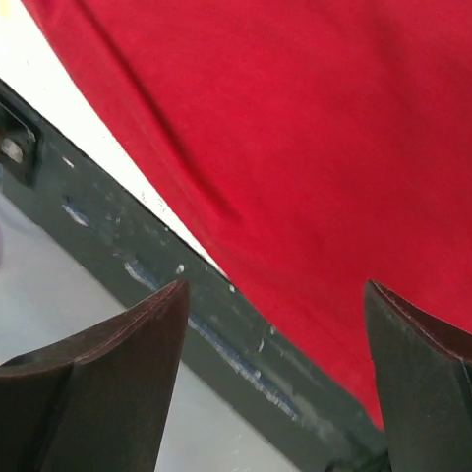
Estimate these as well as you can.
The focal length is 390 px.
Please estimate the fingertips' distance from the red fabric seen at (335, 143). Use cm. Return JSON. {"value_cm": 11.0}
